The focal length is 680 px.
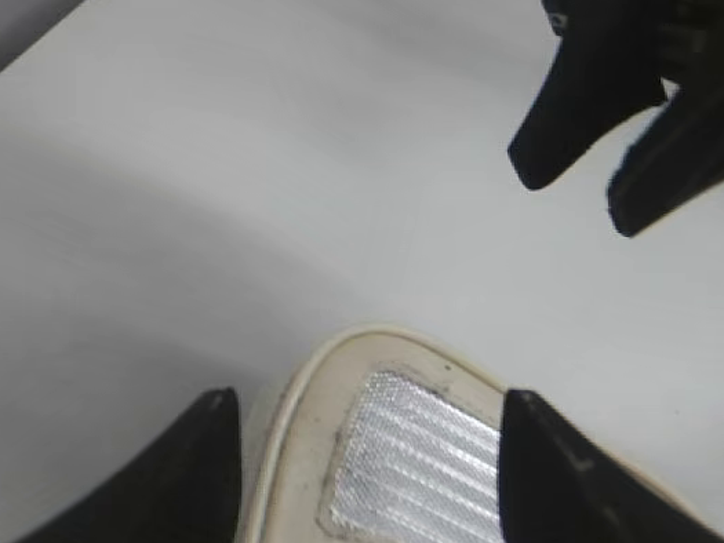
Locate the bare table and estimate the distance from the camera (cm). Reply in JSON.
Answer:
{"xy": [190, 190], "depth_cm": 40.1}

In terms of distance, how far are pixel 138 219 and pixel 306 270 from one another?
0.098 m

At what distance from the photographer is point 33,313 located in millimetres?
332

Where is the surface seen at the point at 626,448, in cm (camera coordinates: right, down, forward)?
(14.7, 9.8, 38.4)

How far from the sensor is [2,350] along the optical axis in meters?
0.319

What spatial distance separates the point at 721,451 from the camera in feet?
1.315

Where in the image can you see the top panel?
[424,481]

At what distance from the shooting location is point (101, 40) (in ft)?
1.475

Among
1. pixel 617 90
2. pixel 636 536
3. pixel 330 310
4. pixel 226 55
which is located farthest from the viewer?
pixel 226 55

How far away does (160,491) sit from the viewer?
3.31 inches

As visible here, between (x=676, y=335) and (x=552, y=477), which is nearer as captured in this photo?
(x=552, y=477)

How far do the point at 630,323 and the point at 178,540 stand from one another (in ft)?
1.317

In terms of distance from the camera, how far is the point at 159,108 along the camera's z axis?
1.413 ft

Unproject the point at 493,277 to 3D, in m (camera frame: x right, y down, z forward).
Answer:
(0.082, 0.004, 0.427)

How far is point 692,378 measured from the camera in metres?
0.426

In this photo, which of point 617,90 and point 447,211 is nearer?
point 617,90

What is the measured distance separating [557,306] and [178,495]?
14.69 inches

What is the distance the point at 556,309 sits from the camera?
1.402ft

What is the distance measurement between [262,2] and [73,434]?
0.357 m
